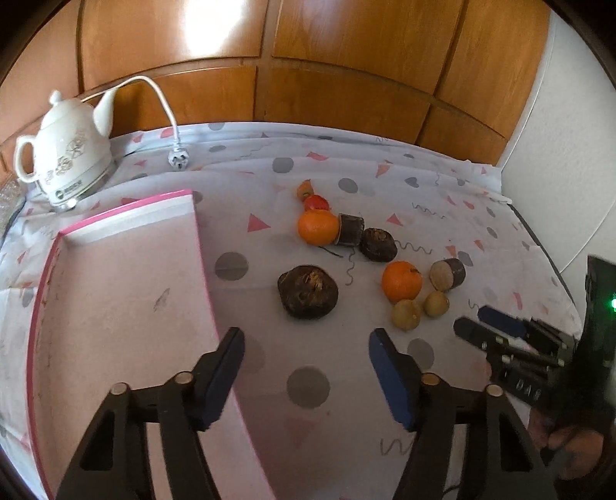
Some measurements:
Q1. How far off is the dark round fruit at pixel column 308, row 292 from whoever took this picture? Report lengths in centimeters. No need to be exact. Just the number.
A1. 18

Q2. How far away from the viewer does the pink tray at pixel column 115, row 292 sit? Report lengths in centimeters. No need to be exact. Just the number.
A2. 16

Q3. Let me know the depth of pixel column 422, row 247. Report lengths in centimeters. No need to be exact. Just the number.
A3. 28

